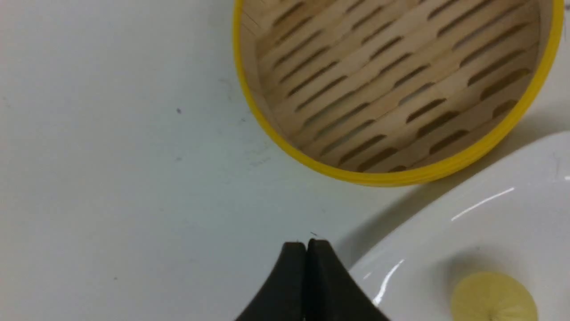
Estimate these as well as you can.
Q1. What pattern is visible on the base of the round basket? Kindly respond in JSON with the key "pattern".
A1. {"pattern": "rows of parallel elongated slots"}

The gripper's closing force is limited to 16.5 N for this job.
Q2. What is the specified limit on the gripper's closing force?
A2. The closing force is limited to 16.5 N.

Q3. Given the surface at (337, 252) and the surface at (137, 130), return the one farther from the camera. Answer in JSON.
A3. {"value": "surface at (137, 130)"}

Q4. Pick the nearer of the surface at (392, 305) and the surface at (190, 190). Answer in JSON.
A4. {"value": "surface at (392, 305)"}

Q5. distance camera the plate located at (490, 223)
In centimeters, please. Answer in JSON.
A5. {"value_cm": 30}

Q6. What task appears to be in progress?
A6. The gripper appears to be moving a yellowish item between the plate and the slatted basket.

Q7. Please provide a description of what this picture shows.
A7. A dark gripper is positioned at the edge of a pale plate holding a yellowish object, with a round, slatted steamer basket nearby on a light surface.

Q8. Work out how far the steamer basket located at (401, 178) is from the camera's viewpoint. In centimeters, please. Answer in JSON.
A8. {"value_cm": 27}

